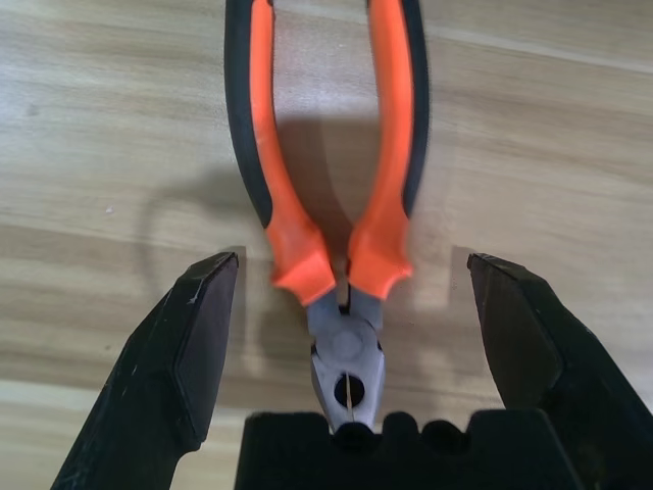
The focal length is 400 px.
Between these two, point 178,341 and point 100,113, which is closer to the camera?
point 178,341

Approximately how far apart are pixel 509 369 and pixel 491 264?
0.096 ft

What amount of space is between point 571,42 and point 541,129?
0.027m

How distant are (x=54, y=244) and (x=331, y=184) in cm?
9.3

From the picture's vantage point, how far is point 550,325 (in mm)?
86

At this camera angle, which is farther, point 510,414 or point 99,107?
point 99,107

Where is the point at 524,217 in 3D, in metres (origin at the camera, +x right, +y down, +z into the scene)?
(0.066, -0.008, 0.133)

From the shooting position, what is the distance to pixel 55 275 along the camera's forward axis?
0.134 metres

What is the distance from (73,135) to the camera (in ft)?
0.417

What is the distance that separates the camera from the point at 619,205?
134 millimetres

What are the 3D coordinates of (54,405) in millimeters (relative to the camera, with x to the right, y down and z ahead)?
(-95, 57, 141)

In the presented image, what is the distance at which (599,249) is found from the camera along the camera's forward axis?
0.446 ft

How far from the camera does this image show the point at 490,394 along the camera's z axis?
144 mm

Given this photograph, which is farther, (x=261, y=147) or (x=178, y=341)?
(x=261, y=147)

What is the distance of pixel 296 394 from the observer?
142 millimetres

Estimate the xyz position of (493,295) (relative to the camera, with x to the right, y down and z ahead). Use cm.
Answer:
(4.6, 1.4, 11.1)

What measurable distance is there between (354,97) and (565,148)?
0.070 meters

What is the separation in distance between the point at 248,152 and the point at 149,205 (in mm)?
38

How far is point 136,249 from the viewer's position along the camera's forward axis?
133mm

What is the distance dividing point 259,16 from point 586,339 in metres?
0.118

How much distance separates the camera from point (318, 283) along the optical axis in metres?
0.121
